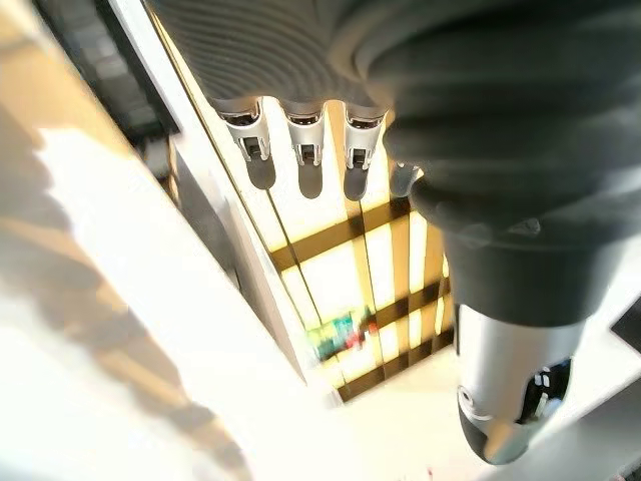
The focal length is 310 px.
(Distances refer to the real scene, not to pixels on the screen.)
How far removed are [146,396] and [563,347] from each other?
0.222 m

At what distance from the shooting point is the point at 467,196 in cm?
6.2

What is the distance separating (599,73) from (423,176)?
3.3 cm

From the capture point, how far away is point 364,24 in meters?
0.053

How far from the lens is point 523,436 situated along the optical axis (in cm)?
9.3

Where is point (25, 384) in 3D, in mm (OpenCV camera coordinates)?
(-150, 62, 154)

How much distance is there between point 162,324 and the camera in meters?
0.187

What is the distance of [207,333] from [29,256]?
105mm

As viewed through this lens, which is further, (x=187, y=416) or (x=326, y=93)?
(x=187, y=416)

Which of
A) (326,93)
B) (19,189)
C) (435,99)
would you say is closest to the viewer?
(435,99)

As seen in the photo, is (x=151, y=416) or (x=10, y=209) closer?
(x=10, y=209)

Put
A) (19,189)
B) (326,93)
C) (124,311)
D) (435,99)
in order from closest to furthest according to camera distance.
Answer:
(435,99), (326,93), (19,189), (124,311)

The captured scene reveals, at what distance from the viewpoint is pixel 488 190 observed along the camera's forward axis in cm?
5.9

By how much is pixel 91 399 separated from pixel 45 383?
0.027m

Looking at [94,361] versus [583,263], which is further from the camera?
[94,361]

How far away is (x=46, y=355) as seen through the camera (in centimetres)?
15.5

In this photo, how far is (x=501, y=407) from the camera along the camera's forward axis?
8.7 centimetres

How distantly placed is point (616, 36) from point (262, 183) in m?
0.133

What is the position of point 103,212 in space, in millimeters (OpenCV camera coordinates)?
(-105, -22, 148)

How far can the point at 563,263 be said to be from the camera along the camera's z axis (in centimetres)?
6.0

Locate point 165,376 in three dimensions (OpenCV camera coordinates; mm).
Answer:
(-104, 76, 202)

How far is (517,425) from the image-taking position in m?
0.089

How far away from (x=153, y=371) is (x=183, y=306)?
0.149 feet
